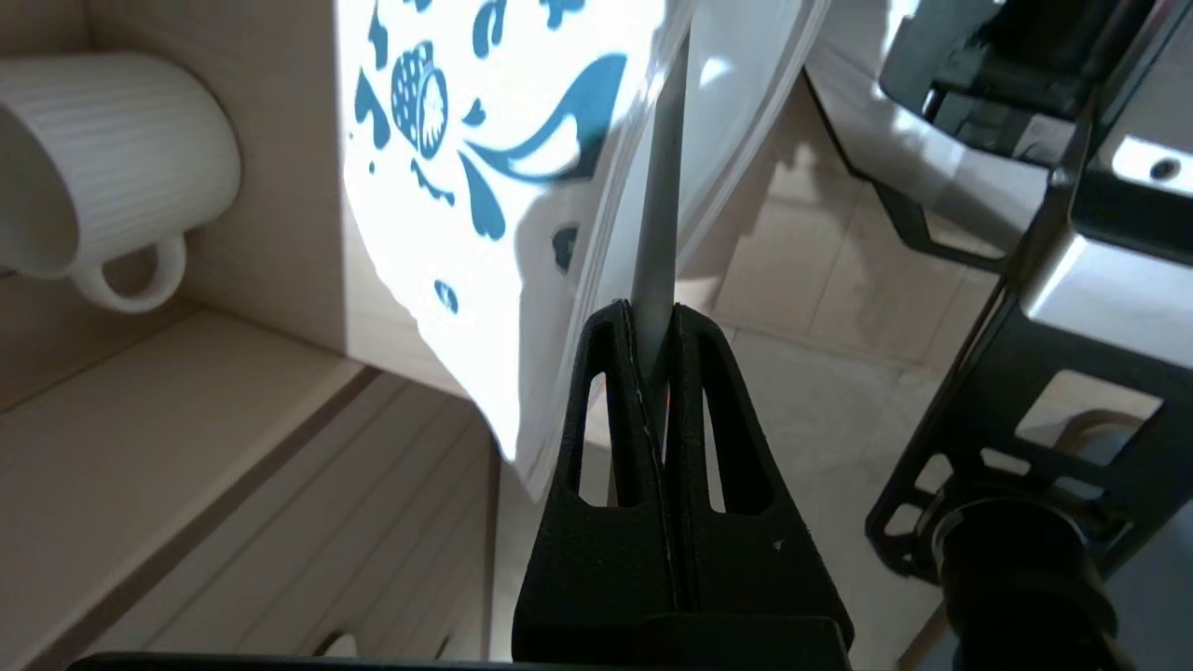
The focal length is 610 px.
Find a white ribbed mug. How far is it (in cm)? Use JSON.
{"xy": [103, 168], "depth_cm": 25.9}
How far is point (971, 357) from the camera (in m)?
0.37
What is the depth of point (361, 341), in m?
0.37
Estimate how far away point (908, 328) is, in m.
1.02
